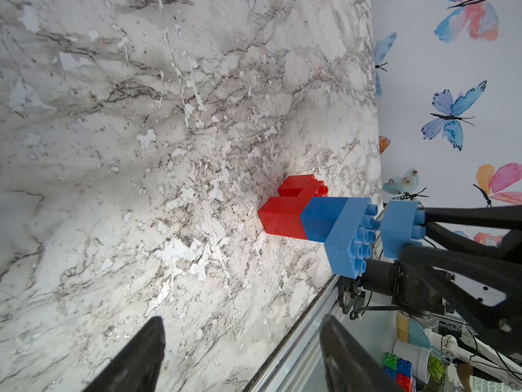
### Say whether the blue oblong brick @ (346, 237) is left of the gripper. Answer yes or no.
no

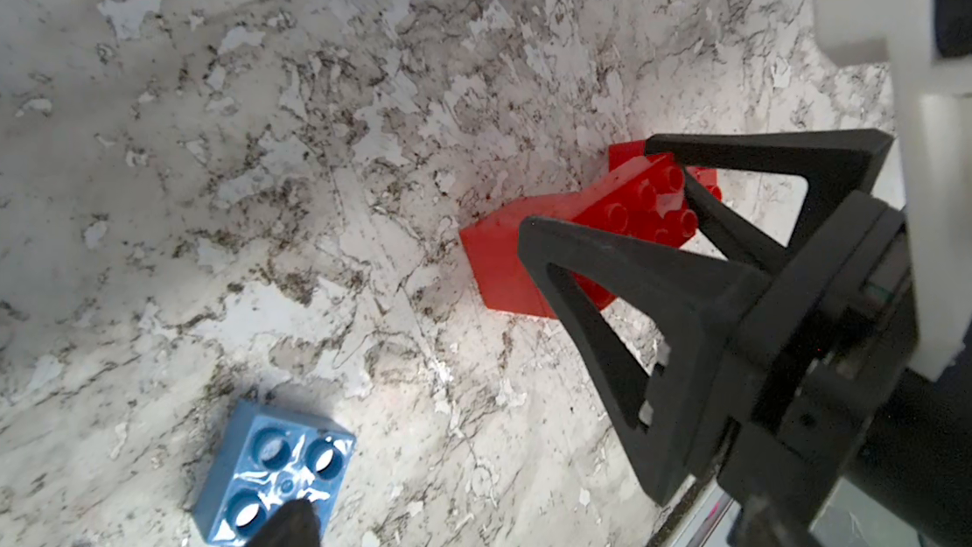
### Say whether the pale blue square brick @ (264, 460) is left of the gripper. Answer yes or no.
yes

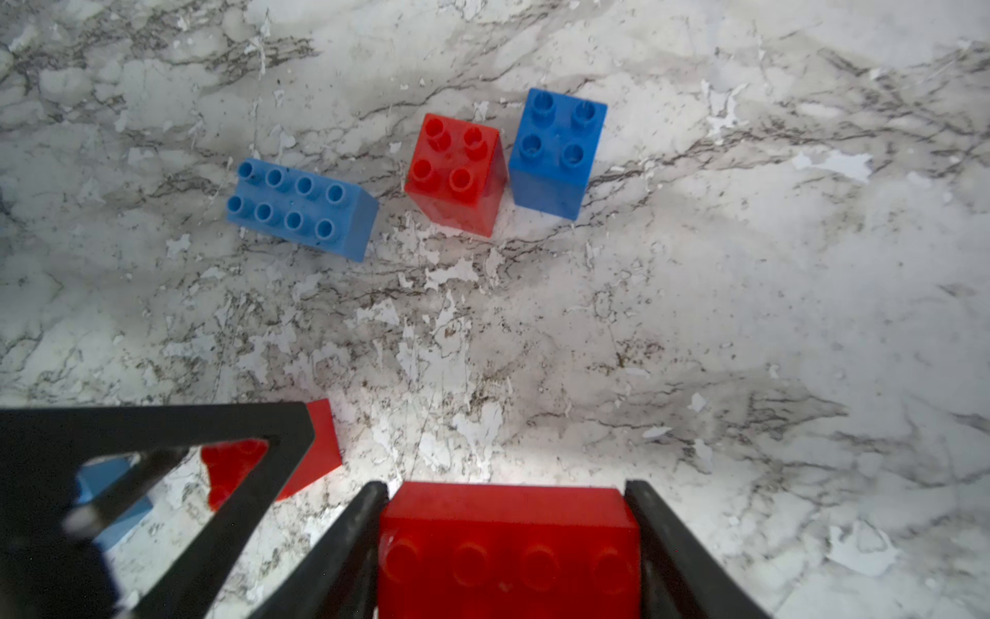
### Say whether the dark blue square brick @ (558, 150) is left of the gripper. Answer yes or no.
no

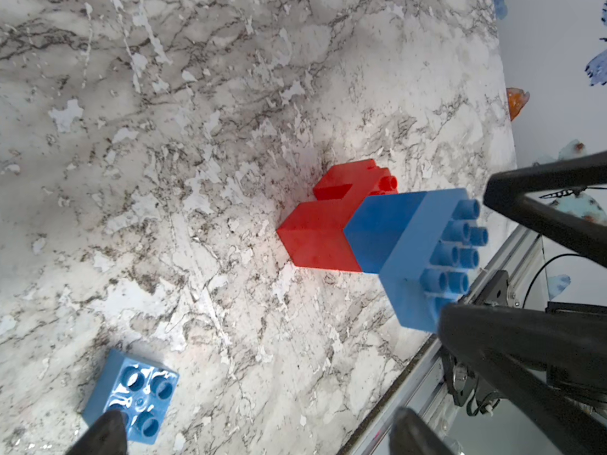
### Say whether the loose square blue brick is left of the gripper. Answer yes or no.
yes

